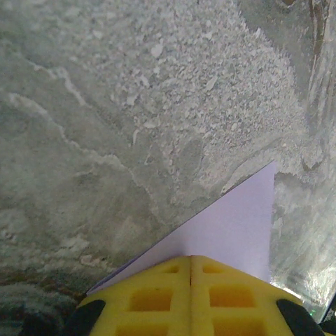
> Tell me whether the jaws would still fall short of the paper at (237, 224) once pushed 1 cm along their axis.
Yes
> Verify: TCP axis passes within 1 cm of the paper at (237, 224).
No
